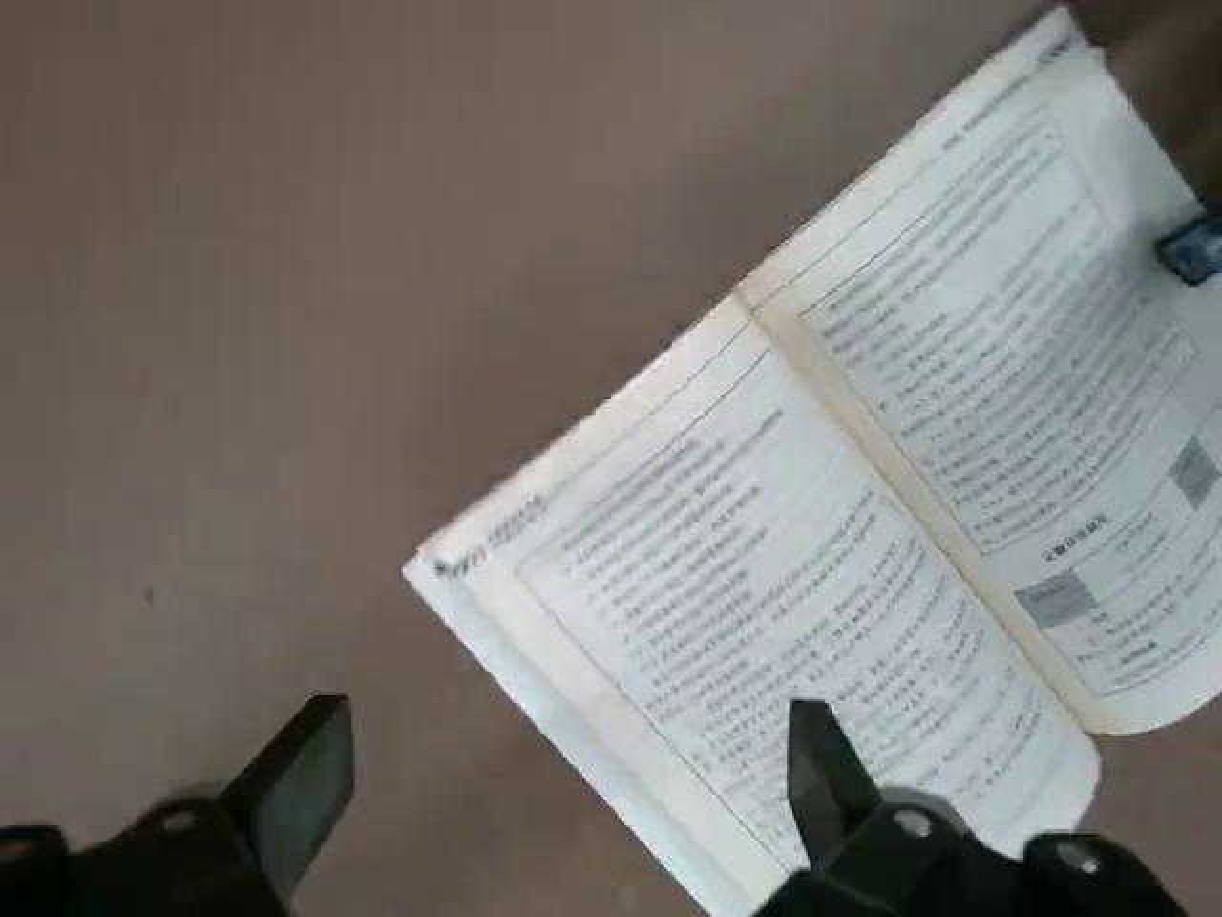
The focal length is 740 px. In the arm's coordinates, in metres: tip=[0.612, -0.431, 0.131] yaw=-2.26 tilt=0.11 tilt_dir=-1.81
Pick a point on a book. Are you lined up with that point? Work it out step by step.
Book: at (905, 491)
Going straight down, the gripper lands at: (565, 592)
Gap right in the picture ≈ 0.130 m
Gap up in the picture ≈ 0.031 m
Picture right, in the arm's axes = (cos(yaw), sin(yaw)) = (cos(-2.26), sin(-2.26)) = (-0.636, -0.772)
Picture up, in the arm's axes = (-sin(yaw), cos(yaw)) = (0.772, -0.636)
Move = gap right × picture right + gap up × picture up = 0.130 × (-0.636, -0.772) + 0.031 × (0.772, -0.636) = (-0.059, -0.120) m
Target = tip + move = (0.612, -0.431) + (-0.059, -0.120) = (0.553, -0.551) m
Distance to move = √((-0.059)² + (-0.120)²) = 0.134 m
Lined up (within 0.02 m)? 0.134 ≥ 0.02, so no
